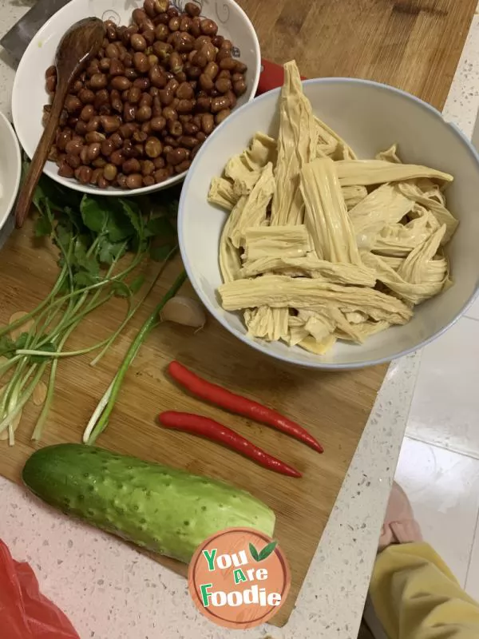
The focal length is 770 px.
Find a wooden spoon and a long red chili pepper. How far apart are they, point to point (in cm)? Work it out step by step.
Wooden spoon: at (66, 75), depth ≈ 48.5 cm
Long red chili pepper: at (239, 404), depth ≈ 46.9 cm
Offset across the image ≈ 23.2 cm
Depth offset = 48.5 − 46.9 = 1.6 cm
Total distance = √(offset across the image² + depth offset²) = √(23.2² + 1.6²) = 23.3 cm
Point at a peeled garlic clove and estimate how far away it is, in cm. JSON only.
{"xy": [184, 311], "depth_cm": 47.7}
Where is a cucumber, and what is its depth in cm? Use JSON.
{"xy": [142, 499], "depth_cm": 43.0}
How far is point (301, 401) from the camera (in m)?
0.476
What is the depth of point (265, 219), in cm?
46.1
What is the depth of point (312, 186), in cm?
43.6
